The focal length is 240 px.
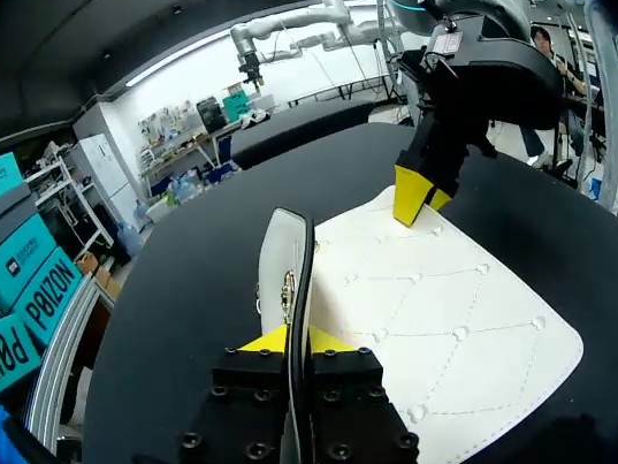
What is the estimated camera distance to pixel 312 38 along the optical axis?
1.53m

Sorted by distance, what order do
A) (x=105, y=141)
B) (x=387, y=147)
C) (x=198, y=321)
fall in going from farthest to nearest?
1. (x=105, y=141)
2. (x=387, y=147)
3. (x=198, y=321)

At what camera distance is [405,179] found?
16.4 centimetres

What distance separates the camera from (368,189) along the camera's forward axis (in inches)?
13.25

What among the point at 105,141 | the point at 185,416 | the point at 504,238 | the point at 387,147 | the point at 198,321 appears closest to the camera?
the point at 185,416

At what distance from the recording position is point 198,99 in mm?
3737

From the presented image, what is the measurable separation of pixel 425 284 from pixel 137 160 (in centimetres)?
505.7

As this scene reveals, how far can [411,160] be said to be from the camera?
158mm

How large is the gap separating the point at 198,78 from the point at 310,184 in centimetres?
467.9

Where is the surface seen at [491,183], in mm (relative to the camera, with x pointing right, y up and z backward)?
(241, 66, -250)

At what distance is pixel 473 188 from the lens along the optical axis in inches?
10.12

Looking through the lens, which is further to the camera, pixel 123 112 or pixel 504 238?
pixel 123 112

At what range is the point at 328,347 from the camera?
0.309 feet

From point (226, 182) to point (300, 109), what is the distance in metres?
1.11

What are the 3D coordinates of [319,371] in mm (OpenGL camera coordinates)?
(4, -48, -75)

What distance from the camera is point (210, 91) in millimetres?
3744

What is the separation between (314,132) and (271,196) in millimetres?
678

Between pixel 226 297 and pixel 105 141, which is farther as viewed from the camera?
pixel 105 141

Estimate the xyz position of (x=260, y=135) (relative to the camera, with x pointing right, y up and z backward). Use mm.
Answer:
(-233, 479, -1120)

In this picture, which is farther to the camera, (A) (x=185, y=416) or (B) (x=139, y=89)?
(B) (x=139, y=89)

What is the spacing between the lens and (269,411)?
60mm

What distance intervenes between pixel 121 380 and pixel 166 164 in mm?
4541

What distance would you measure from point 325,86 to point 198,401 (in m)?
4.79
